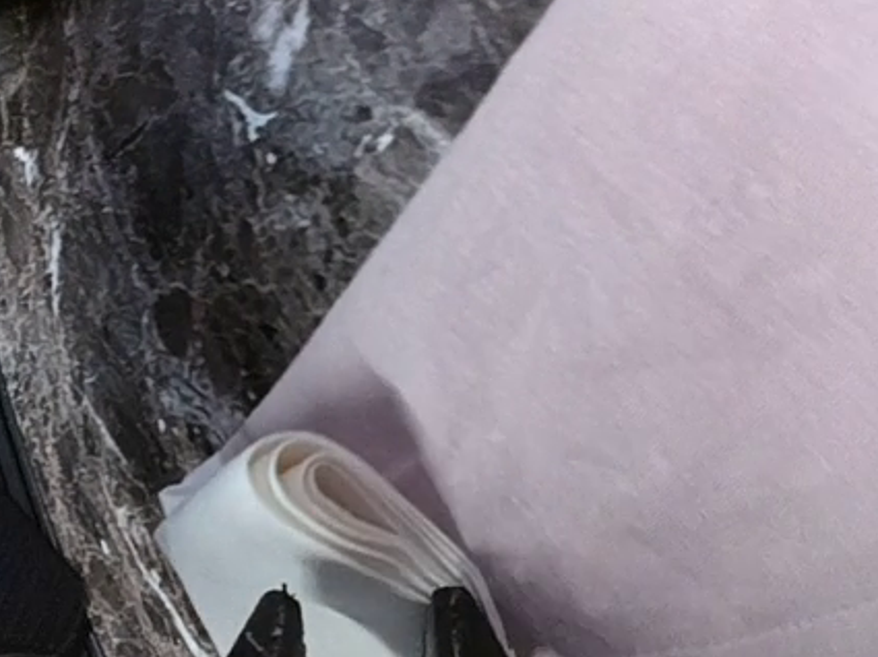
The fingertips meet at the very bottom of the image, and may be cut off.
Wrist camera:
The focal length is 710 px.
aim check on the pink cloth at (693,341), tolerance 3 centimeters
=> no
